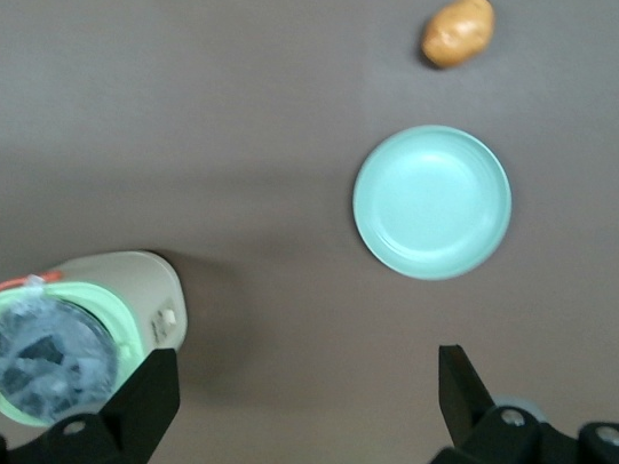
If this image were a map with north pointing up, which of the button seen at [166, 317] or the orange potato would lie further north? -> The orange potato.
Passing an item from the spot of the cooker to the spot of the orange potato, which image direction does it move: left or right? -> Right.
If the photo were rotated 180 degrees, which side of the orange potato would the cooker be on, right or left? -> Right.
Would tapping the pale green plate seen at [431, 202] from the right move it closer to the middle of the image? -> Yes.
